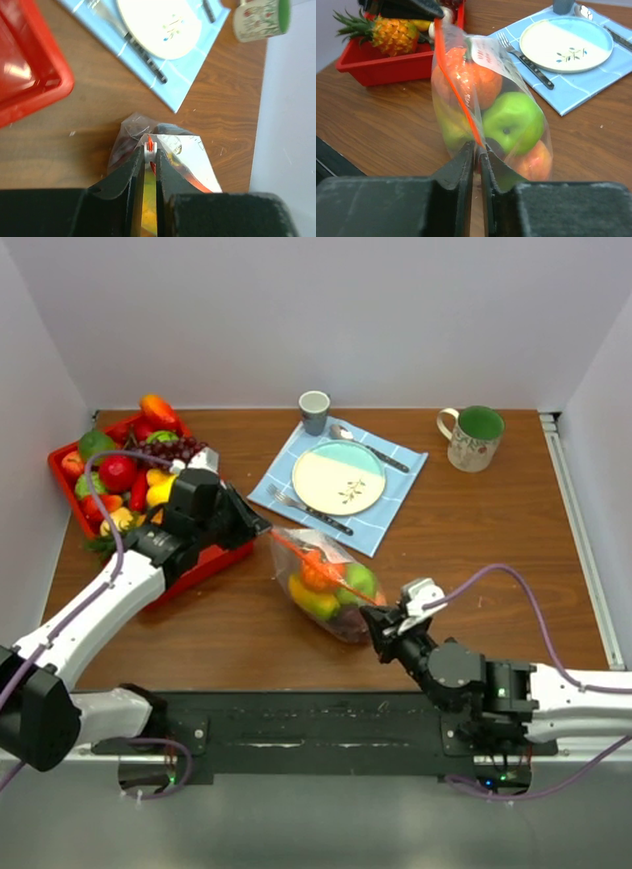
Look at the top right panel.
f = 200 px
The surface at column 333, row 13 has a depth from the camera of 56.3 cm.
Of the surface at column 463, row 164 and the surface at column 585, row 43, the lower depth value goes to the surface at column 463, row 164.
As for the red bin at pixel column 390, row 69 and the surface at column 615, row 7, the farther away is the surface at column 615, row 7.
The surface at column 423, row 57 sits 40.3 cm from the camera.
